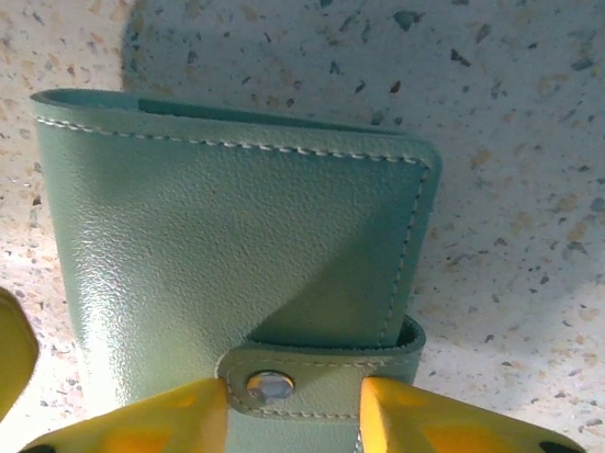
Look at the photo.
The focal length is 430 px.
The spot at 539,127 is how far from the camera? Around 83mm
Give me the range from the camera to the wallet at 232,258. Around 79mm
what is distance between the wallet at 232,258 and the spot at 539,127 Around 63mm
